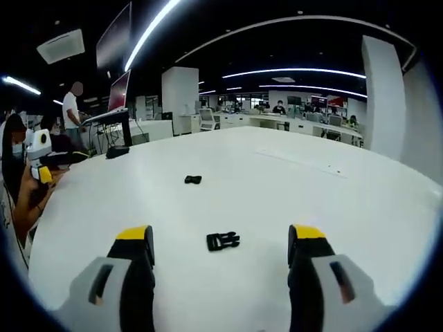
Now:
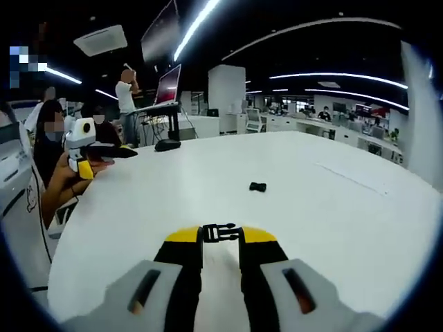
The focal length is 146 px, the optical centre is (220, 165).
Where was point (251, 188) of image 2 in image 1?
[186, 181]
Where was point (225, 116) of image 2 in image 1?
[180, 118]
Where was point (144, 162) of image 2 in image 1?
[96, 168]
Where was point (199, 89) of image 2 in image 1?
[154, 93]
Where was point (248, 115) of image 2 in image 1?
[201, 116]
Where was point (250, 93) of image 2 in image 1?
[204, 94]
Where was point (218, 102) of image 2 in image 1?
[172, 105]
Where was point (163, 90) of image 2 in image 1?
[114, 97]
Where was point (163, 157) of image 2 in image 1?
[113, 162]
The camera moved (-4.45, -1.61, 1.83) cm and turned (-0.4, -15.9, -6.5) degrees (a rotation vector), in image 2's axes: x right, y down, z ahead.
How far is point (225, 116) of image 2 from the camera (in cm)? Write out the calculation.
Match in image 1: (180, 118)
Lens distortion: small
Corrected for the turn = (180, 118) rotated by (0.4, 15.9, 6.5) degrees = (227, 116)
Parallax in x = 227 - 225 = 2 px, too small to triangulate
Depth by eye ~ 454.9 cm
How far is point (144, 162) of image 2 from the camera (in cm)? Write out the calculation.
Match in image 1: (96, 168)
Lens distortion: too large to triangulate
Depth by eye ~ 39.1 cm
